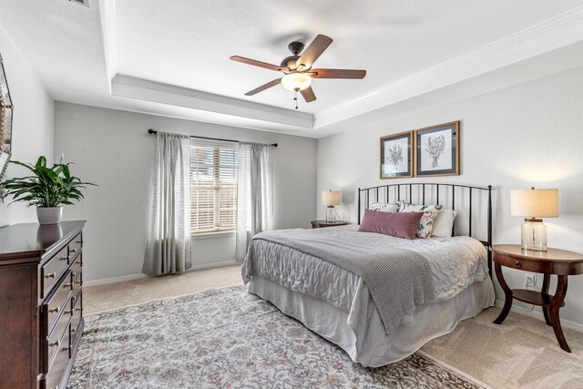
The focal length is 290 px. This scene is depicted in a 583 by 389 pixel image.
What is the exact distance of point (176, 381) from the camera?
73.7 inches

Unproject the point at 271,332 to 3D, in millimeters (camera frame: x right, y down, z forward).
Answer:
(-170, 1201, 2510)

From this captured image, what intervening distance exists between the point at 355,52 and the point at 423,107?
1.44 metres

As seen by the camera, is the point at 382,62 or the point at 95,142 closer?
the point at 382,62

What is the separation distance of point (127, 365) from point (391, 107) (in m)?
3.77

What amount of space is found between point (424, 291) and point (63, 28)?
10.5 feet

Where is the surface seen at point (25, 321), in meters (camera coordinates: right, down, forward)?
(-1.11, 0.53, 1.21)

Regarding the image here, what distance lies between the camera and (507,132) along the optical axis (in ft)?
10.1

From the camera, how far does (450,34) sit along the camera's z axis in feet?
8.02

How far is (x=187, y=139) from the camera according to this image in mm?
4371

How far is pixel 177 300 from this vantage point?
324 centimetres

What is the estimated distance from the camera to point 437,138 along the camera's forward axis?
371cm

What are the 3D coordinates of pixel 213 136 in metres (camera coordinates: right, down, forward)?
(-1.25, -0.94, 4.66)

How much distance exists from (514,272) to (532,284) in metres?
0.18

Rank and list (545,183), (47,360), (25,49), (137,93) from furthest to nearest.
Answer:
(137,93) > (545,183) > (25,49) > (47,360)

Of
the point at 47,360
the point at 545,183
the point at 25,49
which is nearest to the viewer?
the point at 47,360

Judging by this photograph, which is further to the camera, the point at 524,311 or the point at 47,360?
the point at 524,311

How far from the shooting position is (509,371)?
1.98 meters

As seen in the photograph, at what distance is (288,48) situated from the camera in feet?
8.80

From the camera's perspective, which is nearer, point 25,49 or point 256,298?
point 25,49

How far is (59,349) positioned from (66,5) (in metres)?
2.01

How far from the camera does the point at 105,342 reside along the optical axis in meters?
2.34

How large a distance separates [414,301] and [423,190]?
2.18 meters
